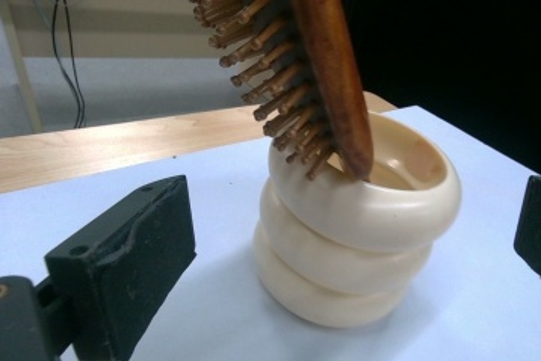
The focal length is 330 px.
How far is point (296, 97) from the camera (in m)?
0.104
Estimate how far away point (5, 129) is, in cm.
114.6
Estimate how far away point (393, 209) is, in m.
0.139
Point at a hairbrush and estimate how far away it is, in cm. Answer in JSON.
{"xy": [289, 32], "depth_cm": 8.5}
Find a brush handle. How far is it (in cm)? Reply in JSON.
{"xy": [319, 15], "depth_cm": 8.6}
